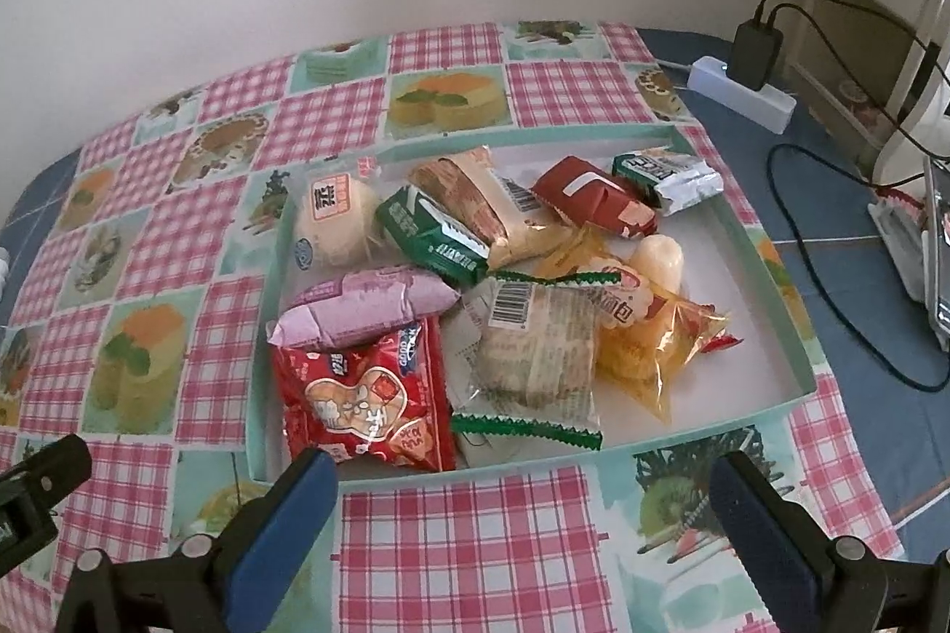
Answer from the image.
<question>If you had to point to where the power strip isn't, would you point left or right of centre?</question>
<answer>Left.</answer>
<question>If a bug swapped left and right in a detector, which object would it wrongly call the right one, the power strip or the red packet at (366, 397)?</question>
<answer>The red packet.</answer>
<question>When rendering a z-buffer whose values increase with distance from the camera, which has the smaller value, the power strip or the green packet at (432, 237)?</question>
<answer>The green packet.</answer>
<question>Does the pink packet at (366, 303) fall short of being as far from the camera as the power strip?</question>
<answer>Yes.</answer>
<question>Plotting raw top-origin pixel (x, y) centers on a standard y-up chart, which point sits nearer the chart's bottom, the round bun or the power strip?</question>
<answer>The power strip.</answer>
